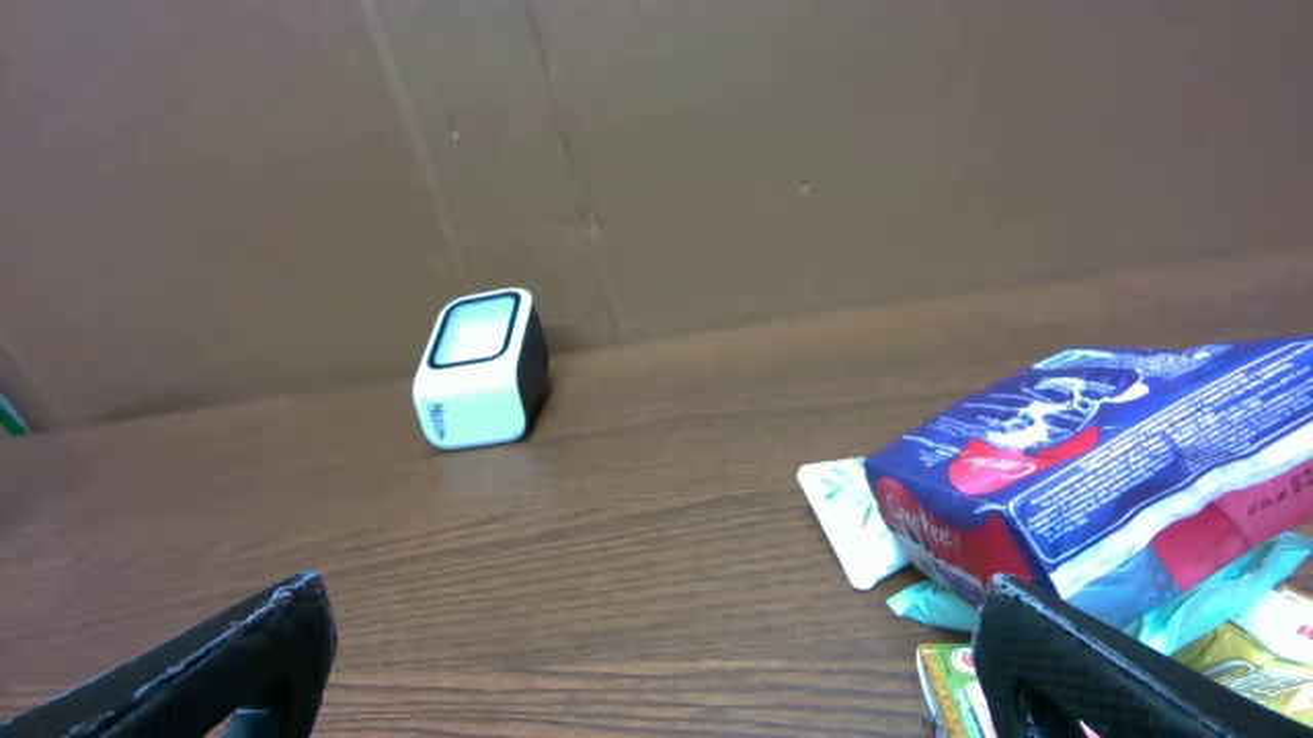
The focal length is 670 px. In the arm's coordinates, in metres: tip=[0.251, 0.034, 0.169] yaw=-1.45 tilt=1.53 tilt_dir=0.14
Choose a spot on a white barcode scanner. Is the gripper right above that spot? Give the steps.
White barcode scanner: pixel (479, 367)
Spot straight below the gripper: below the picture
Gap right in the picture ≈ -0.173 m
Gap up in the picture ≈ 0.394 m
Picture right, in the arm's axes = (cos(yaw), sin(yaw)) = (cos(-1.45), sin(-1.45)) = (0.121, -0.993)
Picture up, in the arm's axes = (-sin(yaw), cos(yaw)) = (0.993, 0.121)
Move = gap right · picture right + gap up · picture up = -0.173 · (0.121, -0.993) + 0.394 · (0.993, 0.121) = (0.370, 0.219) m
Target = tip + move = (0.251, 0.034) + (0.370, 0.219) = (0.621, 0.253) m
Distance to move = √(0.370² + 0.219²) = 0.430 m
Lined up (within 0.02 m)? 0.430 ≥ 0.02, so no
